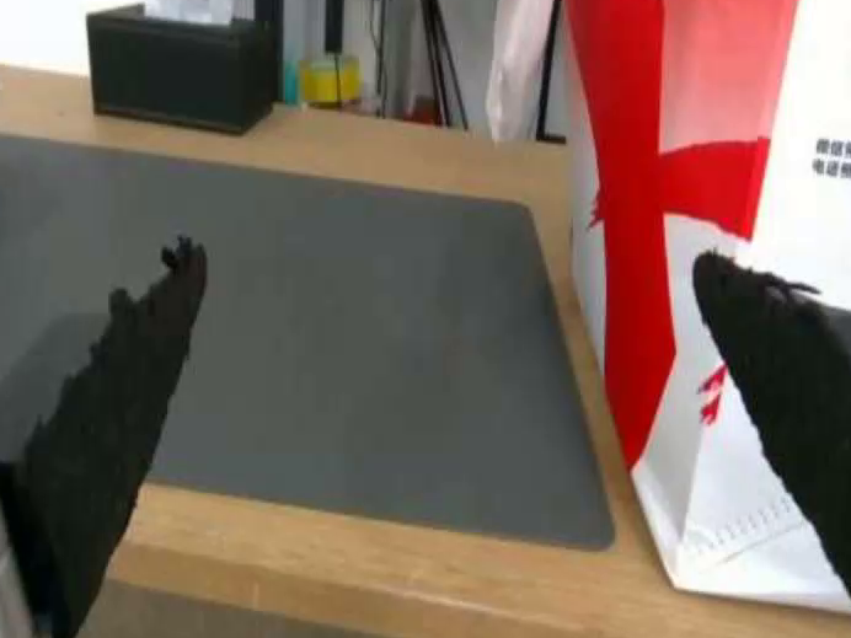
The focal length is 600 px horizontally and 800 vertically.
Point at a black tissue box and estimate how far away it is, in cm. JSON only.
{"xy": [164, 71], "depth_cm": 73.7}
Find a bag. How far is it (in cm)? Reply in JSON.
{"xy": [779, 16], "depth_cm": 22.8}
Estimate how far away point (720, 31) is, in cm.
24.4
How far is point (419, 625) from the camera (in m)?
0.28
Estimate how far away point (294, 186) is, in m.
0.64
